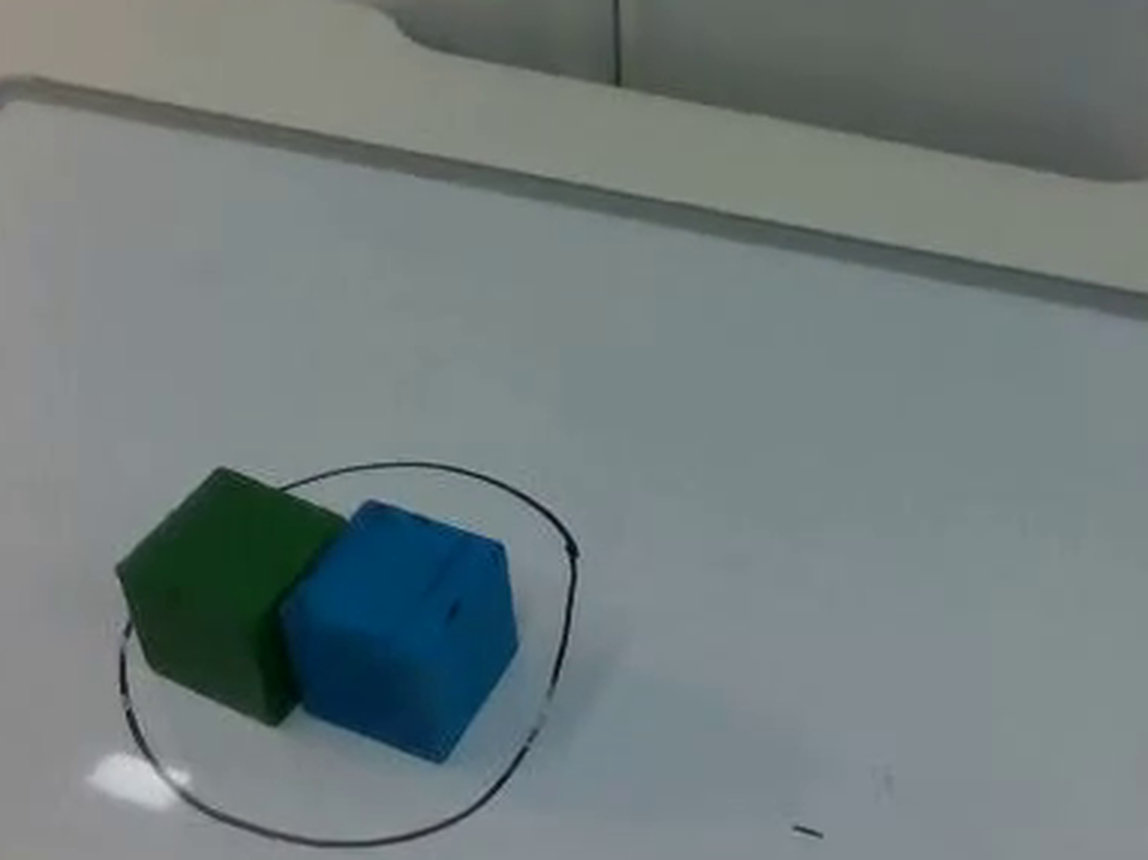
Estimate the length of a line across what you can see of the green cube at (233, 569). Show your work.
Actual span ~ 6.7 cm
Endpoints: (185, 686), (268, 485)
Span in the image = sqrt((268 - 185)**2 + (686 - 485)**2) = 217 px
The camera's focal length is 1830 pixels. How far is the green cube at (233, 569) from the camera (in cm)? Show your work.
Depth = focal length * actual span / span in the image = 1830 * 6.7 / 217 = 56.5 cm
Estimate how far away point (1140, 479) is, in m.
0.643
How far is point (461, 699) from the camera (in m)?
0.553
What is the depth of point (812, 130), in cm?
83.2
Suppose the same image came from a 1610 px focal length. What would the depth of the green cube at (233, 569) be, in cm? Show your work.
Depth = focal length * actual span / span in the image = 1610 * 6.7 / 217 = 49.7 cm
